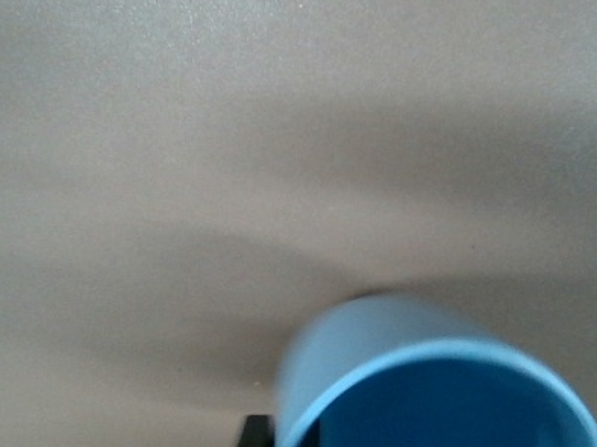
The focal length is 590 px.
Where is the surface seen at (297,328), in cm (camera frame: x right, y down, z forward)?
(0.0, 4.2, 23.5)

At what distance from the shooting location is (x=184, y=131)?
0.219 m

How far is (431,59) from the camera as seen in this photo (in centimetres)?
20.8

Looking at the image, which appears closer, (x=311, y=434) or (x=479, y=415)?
(x=311, y=434)

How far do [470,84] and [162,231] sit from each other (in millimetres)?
127

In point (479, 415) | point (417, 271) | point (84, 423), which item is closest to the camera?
point (479, 415)

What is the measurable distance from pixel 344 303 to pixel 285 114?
7.6cm

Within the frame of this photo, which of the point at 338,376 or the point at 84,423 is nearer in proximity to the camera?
the point at 338,376

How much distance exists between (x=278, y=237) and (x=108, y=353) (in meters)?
0.087

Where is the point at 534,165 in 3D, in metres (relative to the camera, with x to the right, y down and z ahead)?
(0.087, -0.021, 0.215)

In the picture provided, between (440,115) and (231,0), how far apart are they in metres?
0.084

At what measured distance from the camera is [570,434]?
6.83 inches

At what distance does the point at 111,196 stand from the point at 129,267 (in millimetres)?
29

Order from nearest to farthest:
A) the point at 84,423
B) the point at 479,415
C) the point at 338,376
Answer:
the point at 338,376
the point at 479,415
the point at 84,423

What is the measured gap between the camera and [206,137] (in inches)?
8.63

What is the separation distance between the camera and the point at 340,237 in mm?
226

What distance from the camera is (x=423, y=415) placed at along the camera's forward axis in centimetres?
22.2

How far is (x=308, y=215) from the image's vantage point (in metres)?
0.224

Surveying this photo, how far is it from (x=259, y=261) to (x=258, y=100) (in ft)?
0.200

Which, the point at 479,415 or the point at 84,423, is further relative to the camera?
the point at 84,423

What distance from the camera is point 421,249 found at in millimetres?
225

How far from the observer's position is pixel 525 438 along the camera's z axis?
18.7cm

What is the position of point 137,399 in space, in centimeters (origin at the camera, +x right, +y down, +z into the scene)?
(-6.8, 7.5, 24.7)
